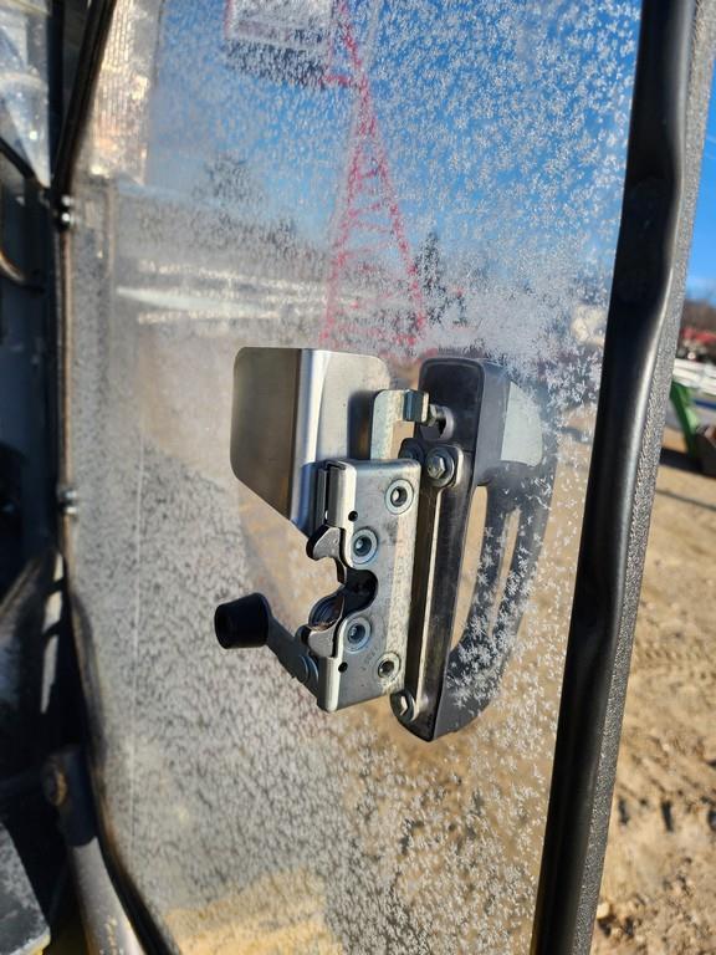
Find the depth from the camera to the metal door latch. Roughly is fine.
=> 420 mm.
